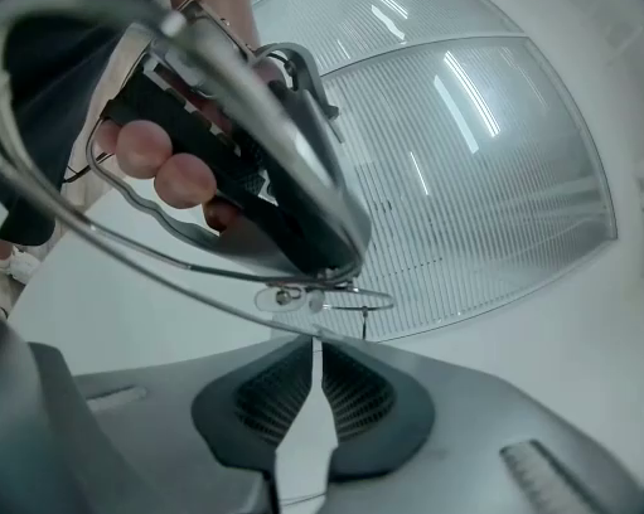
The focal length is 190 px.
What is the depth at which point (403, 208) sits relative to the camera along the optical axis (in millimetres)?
568

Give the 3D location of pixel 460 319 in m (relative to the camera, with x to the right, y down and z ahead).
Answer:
(0.459, 0.215, 0.548)

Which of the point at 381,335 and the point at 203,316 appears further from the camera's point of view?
the point at 381,335

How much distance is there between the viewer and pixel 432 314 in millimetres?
583

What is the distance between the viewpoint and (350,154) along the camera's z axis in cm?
58.5

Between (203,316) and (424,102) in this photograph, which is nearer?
(203,316)

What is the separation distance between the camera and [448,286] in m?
0.561

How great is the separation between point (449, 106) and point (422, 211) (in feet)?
1.324

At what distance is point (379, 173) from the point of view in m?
0.572

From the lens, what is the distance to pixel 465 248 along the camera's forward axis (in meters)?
0.534

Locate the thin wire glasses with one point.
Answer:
[293, 295]

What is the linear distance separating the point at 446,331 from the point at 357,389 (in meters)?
0.659

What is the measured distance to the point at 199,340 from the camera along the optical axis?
0.321 meters

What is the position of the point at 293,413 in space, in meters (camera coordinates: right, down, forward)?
(-0.012, 0.069, 0.071)

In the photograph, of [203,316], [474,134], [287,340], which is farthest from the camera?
[474,134]

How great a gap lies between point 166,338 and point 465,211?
0.819 meters

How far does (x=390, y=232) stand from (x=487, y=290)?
39.5 cm

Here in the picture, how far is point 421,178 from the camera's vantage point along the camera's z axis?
54.1 cm
